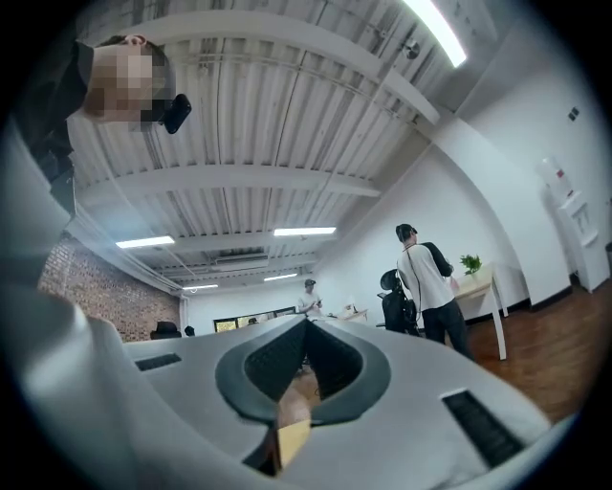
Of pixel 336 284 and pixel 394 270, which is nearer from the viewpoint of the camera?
pixel 394 270

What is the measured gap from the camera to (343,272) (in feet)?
12.948

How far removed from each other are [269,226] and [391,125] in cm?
293.7

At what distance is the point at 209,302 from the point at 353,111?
6.266 meters

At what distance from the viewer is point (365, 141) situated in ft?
5.926

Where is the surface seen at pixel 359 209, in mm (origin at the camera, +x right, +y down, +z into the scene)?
(1183, -725, 3112)

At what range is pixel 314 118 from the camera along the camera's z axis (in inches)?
55.21

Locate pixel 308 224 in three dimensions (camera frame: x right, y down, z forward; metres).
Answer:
(0.040, -0.407, 3.474)

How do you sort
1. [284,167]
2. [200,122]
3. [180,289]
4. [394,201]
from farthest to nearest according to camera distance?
[180,289] > [394,201] > [284,167] > [200,122]

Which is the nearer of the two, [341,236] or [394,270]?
[394,270]

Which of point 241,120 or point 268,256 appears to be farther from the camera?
point 268,256

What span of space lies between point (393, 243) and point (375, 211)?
778 mm

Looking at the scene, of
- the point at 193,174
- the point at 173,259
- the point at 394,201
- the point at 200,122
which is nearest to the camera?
the point at 200,122

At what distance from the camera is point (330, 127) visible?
155.6 centimetres

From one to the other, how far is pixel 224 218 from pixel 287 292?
382.6 centimetres

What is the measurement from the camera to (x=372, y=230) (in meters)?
2.931

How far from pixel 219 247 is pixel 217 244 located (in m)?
0.079

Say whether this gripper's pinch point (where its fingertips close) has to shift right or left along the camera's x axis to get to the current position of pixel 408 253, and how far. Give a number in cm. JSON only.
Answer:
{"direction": "right", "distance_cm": 91.2}

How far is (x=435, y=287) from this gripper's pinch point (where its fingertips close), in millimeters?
1337

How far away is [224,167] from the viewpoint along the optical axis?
5.148 ft

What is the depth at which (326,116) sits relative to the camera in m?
1.399

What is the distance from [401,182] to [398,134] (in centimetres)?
82.0

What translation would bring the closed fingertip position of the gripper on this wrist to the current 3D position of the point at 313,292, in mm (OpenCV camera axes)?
(137, 987, 2720)

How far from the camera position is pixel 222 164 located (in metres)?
1.598

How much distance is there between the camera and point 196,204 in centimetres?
200.1

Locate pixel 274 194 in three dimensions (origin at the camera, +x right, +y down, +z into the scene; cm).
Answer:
(-54.6, -79.7, 237.8)

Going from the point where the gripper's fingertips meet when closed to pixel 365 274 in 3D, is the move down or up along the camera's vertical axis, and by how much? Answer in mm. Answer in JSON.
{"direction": "down", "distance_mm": 722}
